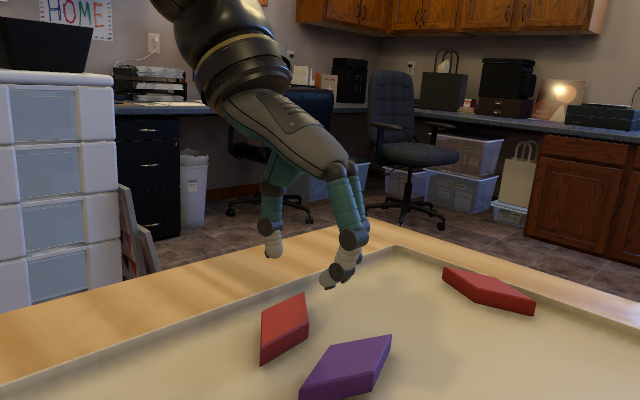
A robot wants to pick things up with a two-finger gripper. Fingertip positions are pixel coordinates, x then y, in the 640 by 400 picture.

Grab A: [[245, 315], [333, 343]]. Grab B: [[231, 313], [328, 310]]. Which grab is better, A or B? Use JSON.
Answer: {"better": "A", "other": "slips"}

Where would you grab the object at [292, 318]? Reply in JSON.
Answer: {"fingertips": [[258, 317], [313, 346]]}

